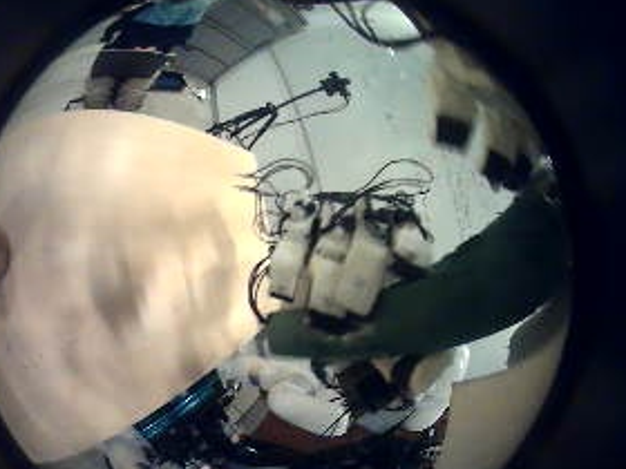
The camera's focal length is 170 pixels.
Q1. For this photo, is the spot at <119, 206> or the spot at <202, 130> closer to the camera?
A1. the spot at <119, 206>

Q2. Let me know the depth of the spot at <133, 302>.
A2. 186 mm

Q3. Which would the camera see as farther away: the spot at <361, 146> or the spot at <302, 208>?
A3. the spot at <361, 146>

Q4. How far into the scene is the spot at <293, 179>, counting from the camera?
A4. 1199 mm

Q5. Say the depth of the spot at <173, 387>.
A5. 187 mm

Q6. Please estimate how far the spot at <293, 179> lies from the spot at <302, 208>.
A6. 1133 mm

